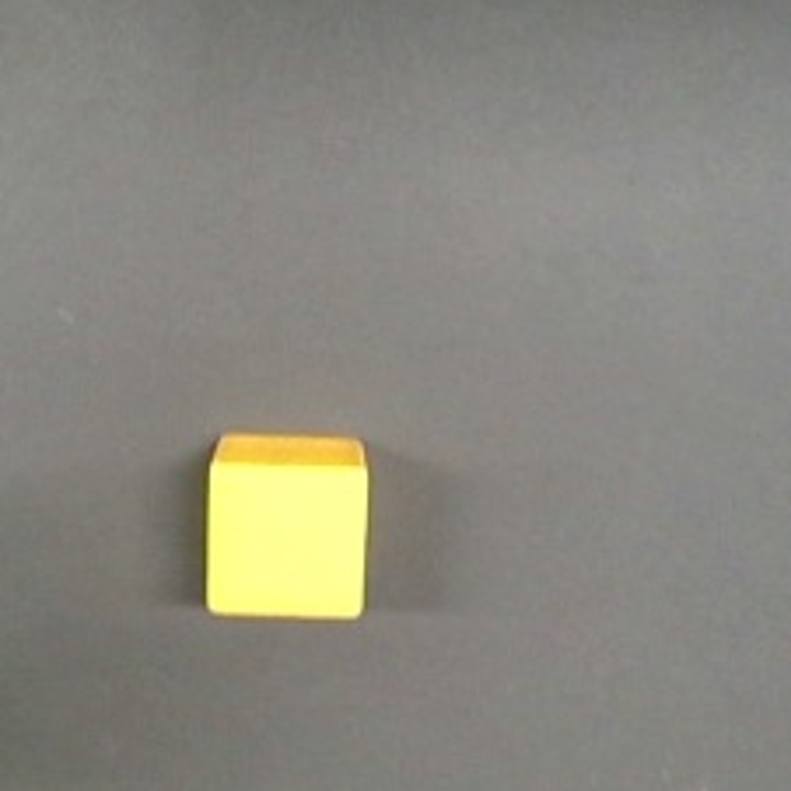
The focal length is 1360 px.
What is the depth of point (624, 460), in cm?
48.0
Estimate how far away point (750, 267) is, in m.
0.467
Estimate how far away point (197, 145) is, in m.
0.459
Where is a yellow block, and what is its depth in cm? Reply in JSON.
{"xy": [288, 498], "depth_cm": 42.9}
